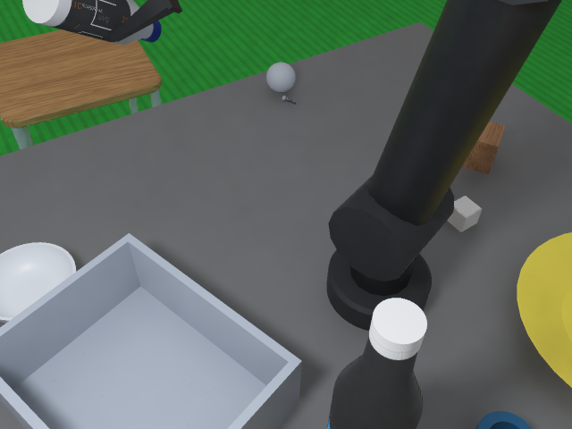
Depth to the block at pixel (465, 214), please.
66.1 cm.
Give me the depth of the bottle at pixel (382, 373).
33.7 cm.
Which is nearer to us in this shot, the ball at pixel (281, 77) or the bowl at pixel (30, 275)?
The bowl.
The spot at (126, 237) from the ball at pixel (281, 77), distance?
37.5 cm.
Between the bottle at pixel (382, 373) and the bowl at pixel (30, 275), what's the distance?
43.4 cm.
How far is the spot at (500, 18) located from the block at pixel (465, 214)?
35.6 cm.
